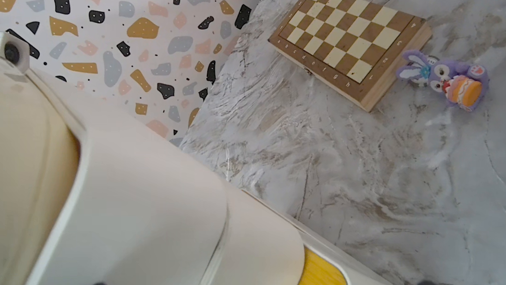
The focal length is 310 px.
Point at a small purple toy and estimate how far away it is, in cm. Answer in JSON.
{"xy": [461, 80], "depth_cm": 30.4}
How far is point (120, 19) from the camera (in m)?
0.61
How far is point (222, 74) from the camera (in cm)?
66.6
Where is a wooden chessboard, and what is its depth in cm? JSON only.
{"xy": [341, 35], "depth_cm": 44.4}
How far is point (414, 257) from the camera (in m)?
0.30
